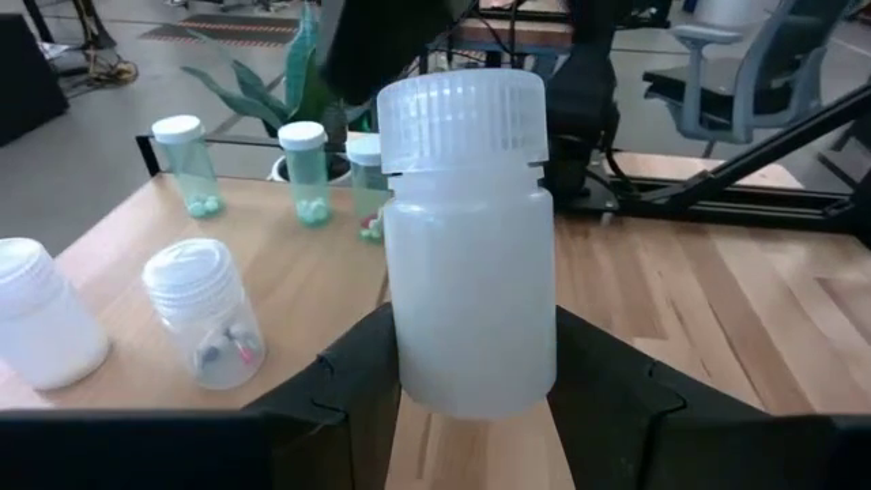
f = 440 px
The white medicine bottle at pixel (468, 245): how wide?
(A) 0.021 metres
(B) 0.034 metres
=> B
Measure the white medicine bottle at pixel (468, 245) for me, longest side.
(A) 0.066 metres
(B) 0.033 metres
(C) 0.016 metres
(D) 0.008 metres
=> A
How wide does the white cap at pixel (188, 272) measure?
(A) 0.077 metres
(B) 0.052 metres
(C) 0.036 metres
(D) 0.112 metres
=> C
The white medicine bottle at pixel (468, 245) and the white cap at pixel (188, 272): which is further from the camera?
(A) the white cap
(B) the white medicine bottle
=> A
